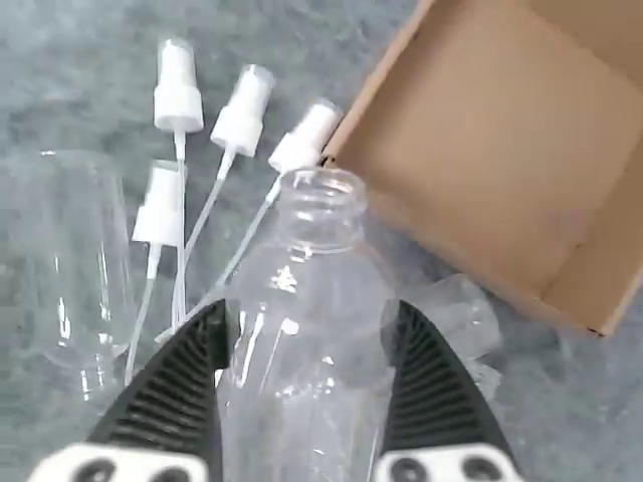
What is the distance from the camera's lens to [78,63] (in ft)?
0.781

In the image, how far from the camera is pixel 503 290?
0.789 ft

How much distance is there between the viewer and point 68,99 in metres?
0.237

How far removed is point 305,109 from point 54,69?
13.2 cm

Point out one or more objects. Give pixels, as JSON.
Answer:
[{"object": "held bottle", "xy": [301, 341]}]

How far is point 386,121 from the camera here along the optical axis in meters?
0.255

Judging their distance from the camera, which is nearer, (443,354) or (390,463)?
(390,463)

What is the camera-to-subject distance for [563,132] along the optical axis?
10.50 inches

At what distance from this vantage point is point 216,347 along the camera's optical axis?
0.115 meters

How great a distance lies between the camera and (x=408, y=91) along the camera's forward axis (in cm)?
25.8

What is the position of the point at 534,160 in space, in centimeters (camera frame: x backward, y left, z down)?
(-26.4, -11.9, -4.7)

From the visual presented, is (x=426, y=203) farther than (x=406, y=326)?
Yes

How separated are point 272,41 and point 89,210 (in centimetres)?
13.2

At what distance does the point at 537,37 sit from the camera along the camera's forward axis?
266 millimetres

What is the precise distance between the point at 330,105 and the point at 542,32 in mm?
135

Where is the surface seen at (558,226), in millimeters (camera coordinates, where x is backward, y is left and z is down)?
(-262, -131, -9)

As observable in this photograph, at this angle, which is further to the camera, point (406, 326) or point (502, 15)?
point (502, 15)

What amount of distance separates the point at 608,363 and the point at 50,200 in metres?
0.316
